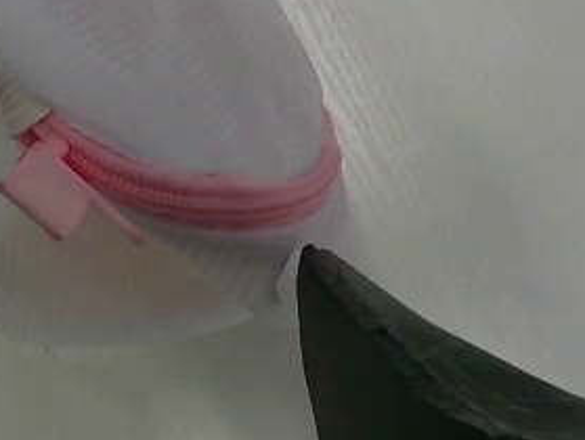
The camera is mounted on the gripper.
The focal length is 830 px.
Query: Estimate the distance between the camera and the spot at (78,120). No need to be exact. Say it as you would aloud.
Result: twelve centimetres
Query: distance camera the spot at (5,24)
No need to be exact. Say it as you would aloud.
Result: eleven centimetres
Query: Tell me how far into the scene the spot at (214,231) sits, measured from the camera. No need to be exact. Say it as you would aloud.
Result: fourteen centimetres
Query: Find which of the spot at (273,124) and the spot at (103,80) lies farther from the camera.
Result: the spot at (273,124)
